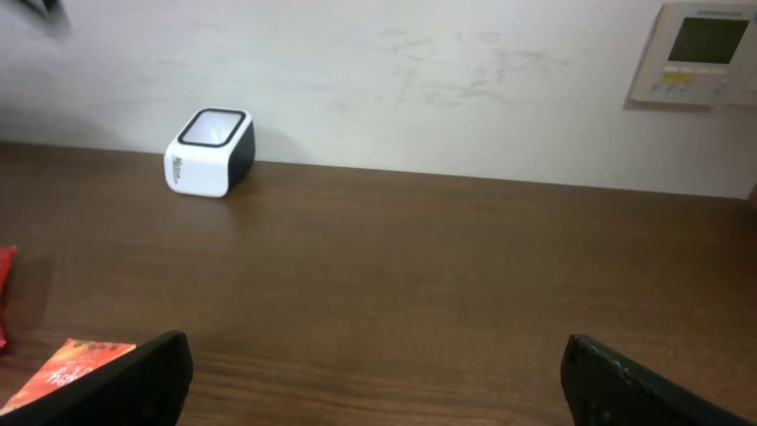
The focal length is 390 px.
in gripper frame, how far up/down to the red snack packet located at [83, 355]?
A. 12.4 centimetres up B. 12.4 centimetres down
B
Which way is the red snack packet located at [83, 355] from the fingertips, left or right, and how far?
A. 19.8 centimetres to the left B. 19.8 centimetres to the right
A
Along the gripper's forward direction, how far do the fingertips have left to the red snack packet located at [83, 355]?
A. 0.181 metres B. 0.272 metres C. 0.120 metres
C
